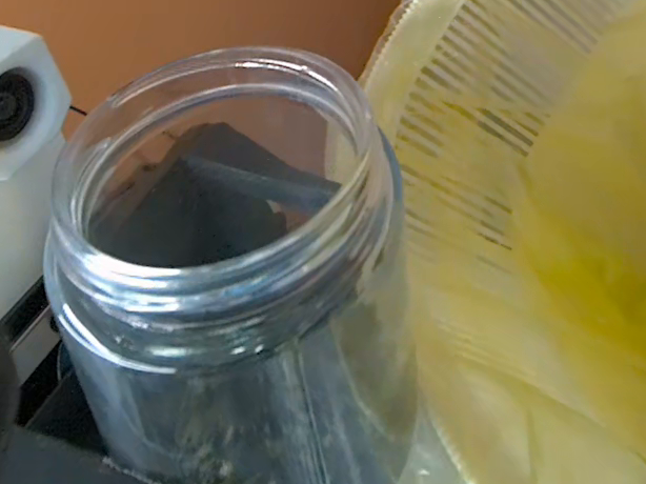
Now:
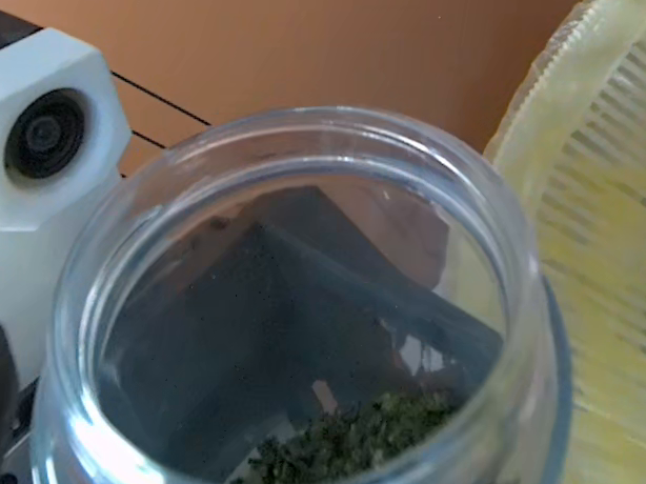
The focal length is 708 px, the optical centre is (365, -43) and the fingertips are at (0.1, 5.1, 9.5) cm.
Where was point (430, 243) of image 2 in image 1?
[312, 140]
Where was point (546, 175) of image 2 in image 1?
[403, 101]
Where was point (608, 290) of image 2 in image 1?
[453, 191]
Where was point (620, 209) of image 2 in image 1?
[458, 126]
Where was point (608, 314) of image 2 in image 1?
[454, 209]
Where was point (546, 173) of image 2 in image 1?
[403, 100]
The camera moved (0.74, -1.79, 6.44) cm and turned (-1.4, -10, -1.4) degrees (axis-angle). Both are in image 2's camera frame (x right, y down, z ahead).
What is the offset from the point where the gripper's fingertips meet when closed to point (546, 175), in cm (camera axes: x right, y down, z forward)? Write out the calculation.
Same point in image 1: (403, 101)
Lens distortion: small
With the camera's turn undone = (403, 101) rotated by (1.4, 10, 1.4) degrees = (525, 89)
Parallax in y = 89 − 175 = -86 px
Pixels from centre = 89 − (-43) = 132 px
Depth = (focal length × move down − pixels from centre × move ahead) / parallax = (708 × (-1.79) − 132 × 6.44) / (-86) = (-1267.32 − 850.08) / (-86) = -2117.4 / (-86) = 24.6 cm
Right of the camera ≈ 6.3 cm
Down from the camera ≈ 7.1 cm
Offset = (right, down, depth) − fingertips = (6.3, 7.1, 24.6) − (0.1, 5.1, 9.5) = (6.2, 2.0, 15.1) cm
Between the fingers? no
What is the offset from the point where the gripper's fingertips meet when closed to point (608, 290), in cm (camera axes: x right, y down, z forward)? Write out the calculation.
Same point in image 1: (453, 191)
Lens distortion: small
With the camera's turn undone = (453, 191) rotated by (1.4, 10, 1.4) degrees = (576, 184)
Parallax in y = 184 − 290 = -106 px
Pixels from centre = 184 − (-43) = 227 px
Depth = (focal length × move down − pixels from centre × move ahead) / parallax = (708 × (-1.79) − 227 × 6.44) / (-106) = (-1267.32 − 1461.88) / (-106) = -2729.2 / (-106) = 25.7 cm
Right of the camera ≈ 8.9 cm
Down from the camera ≈ 11.4 cm
Offset = (right, down, depth) − fingertips = (8.9, 11.4, 25.7) − (0.1, 5.1, 9.5) = (8.8, 6.3, 16.2) cm
Between the fingers? no
